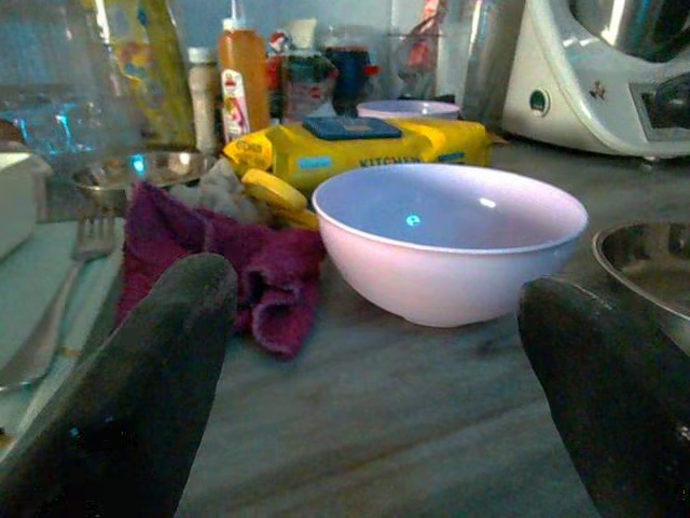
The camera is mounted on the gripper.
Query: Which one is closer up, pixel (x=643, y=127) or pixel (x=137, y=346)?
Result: pixel (x=137, y=346)
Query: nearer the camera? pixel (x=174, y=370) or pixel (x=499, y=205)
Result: pixel (x=174, y=370)
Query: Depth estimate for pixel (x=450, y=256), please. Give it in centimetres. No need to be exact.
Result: approx. 18 centimetres
